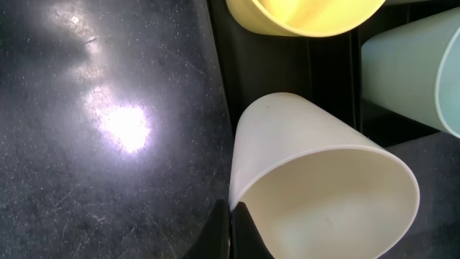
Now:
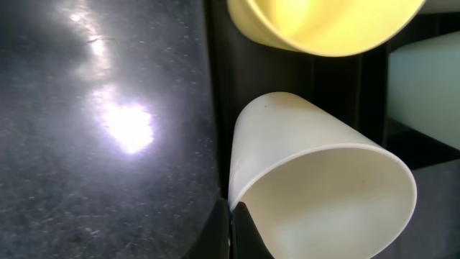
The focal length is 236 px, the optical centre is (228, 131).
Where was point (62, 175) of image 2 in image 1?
[69, 167]
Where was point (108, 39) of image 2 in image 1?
[106, 39]
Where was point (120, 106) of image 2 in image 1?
[121, 100]
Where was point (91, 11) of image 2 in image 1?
[90, 13]
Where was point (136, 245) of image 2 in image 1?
[140, 230]
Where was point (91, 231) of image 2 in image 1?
[98, 218]
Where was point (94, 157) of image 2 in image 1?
[98, 149]
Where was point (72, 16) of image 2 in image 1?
[73, 19]
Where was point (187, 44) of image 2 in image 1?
[180, 40]
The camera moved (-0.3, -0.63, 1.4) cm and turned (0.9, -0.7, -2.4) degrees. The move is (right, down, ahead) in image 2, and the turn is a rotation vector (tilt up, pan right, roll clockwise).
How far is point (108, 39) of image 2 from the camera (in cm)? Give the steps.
Match in image 1: (106, 39)
Lens distortion: small
Corrected for the turn = (106, 39) rotated by (-0.9, 0.7, 2.4) degrees = (114, 39)
Parallax in x = 114 - 108 = 6 px, too small to triangulate
Estimated depth ~ 14.2 cm
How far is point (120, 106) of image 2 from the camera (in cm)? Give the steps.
Match in image 1: (121, 100)
Lens distortion: small
Corrected for the turn = (121, 100) rotated by (-0.9, 0.7, 2.4) degrees = (126, 100)
Parallax in x = 126 - 120 = 6 px, too small to triangulate
Estimated depth ~ 15.4 cm
